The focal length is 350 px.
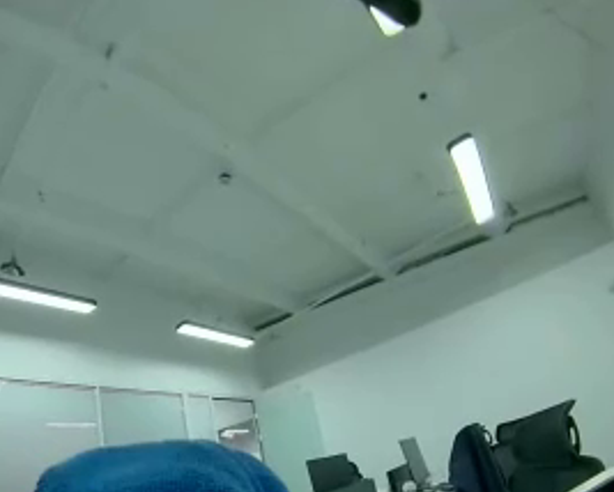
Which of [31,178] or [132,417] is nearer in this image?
[31,178]

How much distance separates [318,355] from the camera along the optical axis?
4.872 metres

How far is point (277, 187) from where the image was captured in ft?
9.935

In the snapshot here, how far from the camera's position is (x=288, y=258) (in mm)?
4259

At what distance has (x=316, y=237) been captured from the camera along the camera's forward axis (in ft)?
13.325

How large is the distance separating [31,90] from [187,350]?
11.183 feet

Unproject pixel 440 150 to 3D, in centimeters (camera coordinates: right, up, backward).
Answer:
(122.4, 90.7, -339.2)

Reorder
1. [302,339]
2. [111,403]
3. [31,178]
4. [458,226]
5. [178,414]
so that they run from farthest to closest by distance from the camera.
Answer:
1. [302,339]
2. [458,226]
3. [178,414]
4. [111,403]
5. [31,178]

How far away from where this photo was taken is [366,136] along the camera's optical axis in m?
3.092

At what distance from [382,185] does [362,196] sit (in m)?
0.227

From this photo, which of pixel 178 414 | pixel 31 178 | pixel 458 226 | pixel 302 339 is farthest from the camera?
pixel 302 339

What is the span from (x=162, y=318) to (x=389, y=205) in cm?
300.4

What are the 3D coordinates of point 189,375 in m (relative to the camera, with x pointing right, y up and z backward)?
(-1.461, -1.598, -3.993)

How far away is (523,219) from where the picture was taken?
435.7 cm

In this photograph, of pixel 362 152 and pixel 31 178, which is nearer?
pixel 31 178

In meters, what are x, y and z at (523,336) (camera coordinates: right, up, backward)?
(2.450, -0.844, -3.700)

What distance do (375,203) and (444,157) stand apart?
0.804 meters

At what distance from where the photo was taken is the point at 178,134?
2.577 m

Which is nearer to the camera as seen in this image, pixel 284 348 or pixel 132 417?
pixel 132 417

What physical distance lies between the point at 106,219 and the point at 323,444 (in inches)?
148.53

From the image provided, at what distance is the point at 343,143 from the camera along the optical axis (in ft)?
10.167

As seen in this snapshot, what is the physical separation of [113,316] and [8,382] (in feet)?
4.863

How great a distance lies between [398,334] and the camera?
444.0 centimetres
